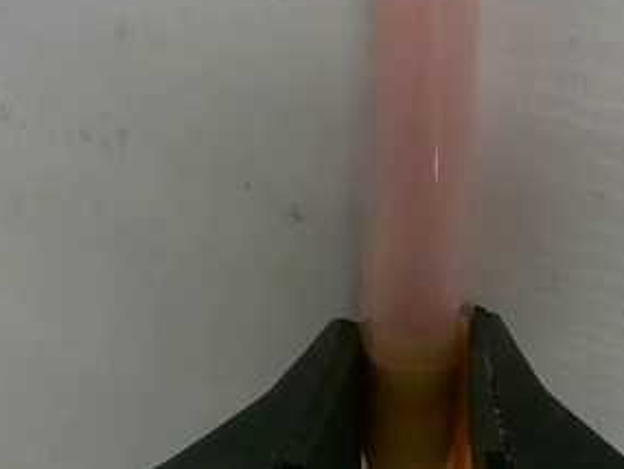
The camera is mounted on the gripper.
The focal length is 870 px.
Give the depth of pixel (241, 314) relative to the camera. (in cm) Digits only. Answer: 16.2
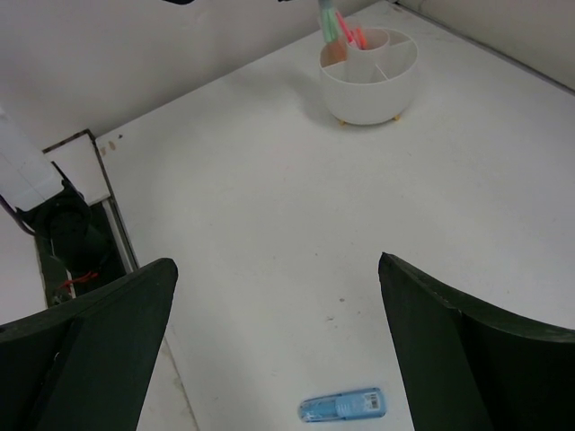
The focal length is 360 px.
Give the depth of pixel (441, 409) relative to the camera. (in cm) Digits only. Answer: 8.9
